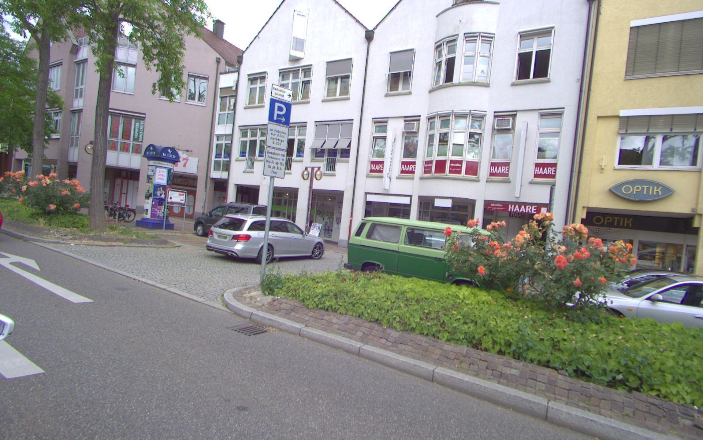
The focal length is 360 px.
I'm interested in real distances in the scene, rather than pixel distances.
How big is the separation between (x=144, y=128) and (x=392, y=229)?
25.1 m

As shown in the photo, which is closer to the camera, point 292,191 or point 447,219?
point 447,219

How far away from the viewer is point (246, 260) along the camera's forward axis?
12203 millimetres

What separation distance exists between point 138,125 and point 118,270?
23791mm

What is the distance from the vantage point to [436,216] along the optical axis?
77.1 feet

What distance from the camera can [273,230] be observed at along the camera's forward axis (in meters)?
12.1

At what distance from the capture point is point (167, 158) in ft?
60.7

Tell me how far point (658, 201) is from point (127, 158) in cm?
3153

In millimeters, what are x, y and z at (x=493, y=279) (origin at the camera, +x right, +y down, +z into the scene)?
(2382, 818, 6147)

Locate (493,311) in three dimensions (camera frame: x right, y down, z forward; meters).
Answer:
(2.00, 1.12, 5.14)

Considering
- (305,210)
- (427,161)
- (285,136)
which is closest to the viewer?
(285,136)

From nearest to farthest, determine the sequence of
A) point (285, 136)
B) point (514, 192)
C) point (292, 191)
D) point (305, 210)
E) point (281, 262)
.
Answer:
point (285, 136), point (281, 262), point (514, 192), point (305, 210), point (292, 191)

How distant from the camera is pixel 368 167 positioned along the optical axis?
1967 centimetres

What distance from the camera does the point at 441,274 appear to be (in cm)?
878

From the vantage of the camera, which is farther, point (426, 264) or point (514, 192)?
point (514, 192)

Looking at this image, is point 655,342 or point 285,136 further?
point 285,136

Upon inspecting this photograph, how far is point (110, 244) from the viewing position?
1092 centimetres

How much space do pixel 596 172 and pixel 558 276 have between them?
39.6 feet

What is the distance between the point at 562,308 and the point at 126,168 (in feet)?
98.4

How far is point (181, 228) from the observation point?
21.0m

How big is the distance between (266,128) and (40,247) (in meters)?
7.77

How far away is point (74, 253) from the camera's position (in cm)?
893

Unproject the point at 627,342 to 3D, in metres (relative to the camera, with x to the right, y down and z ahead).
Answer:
(3.20, 1.26, 4.22)
